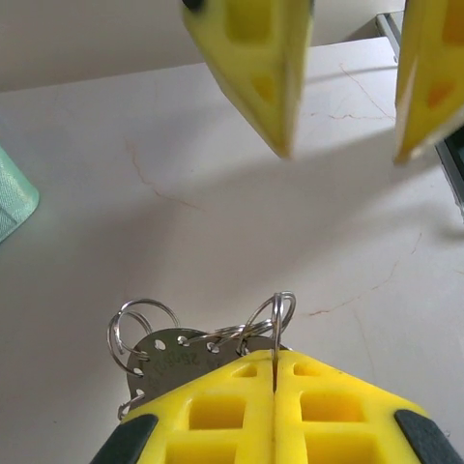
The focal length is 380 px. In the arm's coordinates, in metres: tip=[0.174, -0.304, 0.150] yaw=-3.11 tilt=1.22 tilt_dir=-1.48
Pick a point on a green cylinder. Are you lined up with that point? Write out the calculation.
Green cylinder: at (0, 198)
Going straight down, the gripper lands: below the image
Gap right in the image ≈ -0.270 m
Gap up in the image ≈ 0.221 m
Image right, in the arm's axes = (cos(yaw), sin(yaw)) = (cos(-3.11), sin(-3.11)) = (-1.000, -0.032)
Image up, in the arm's axes = (-sin(yaw), cos(yaw)) = (0.032, -1.000)
Move = gap right * image right + gap up * image up = -0.270 * (-1.000, -0.032) + 0.221 * (0.032, -1.000) = (0.277, -0.212) m
Target = tip + move = (0.174, -0.304) + (0.277, -0.212) = (0.451, -0.516) m
Distance to move = sqrt(0.277^2 + (-0.212)^2) = 0.349 m
Lined up (within 0.02 m)? 0.349 >= 0.02, so no
